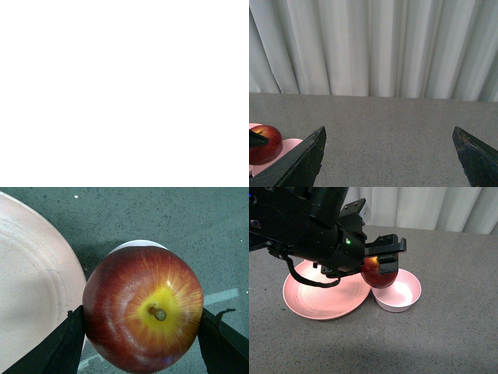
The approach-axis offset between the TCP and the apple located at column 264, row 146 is 122 mm.
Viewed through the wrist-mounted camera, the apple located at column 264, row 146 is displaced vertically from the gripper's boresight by 155 mm down.
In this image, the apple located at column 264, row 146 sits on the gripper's left.
